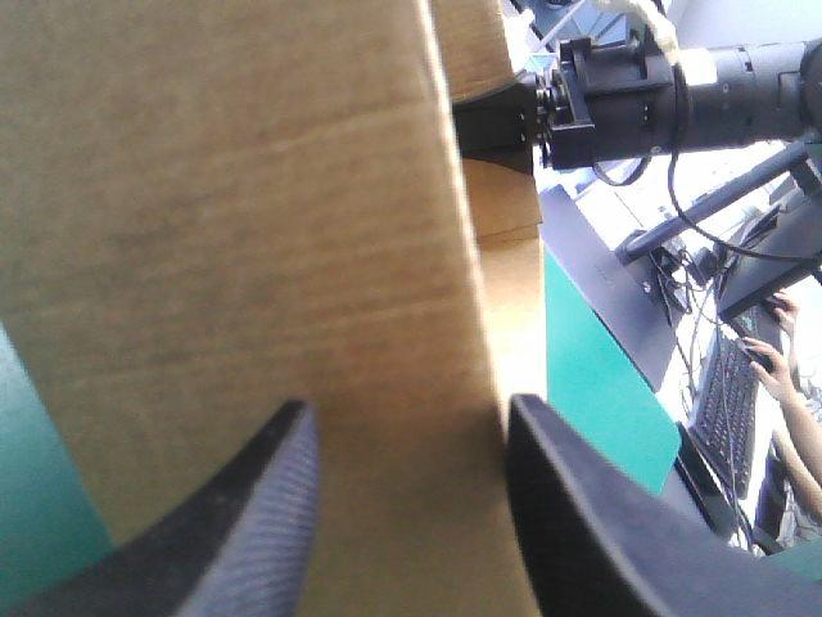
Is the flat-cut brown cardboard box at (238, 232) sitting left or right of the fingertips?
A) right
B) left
B
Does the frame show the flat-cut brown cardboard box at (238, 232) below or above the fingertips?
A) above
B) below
A
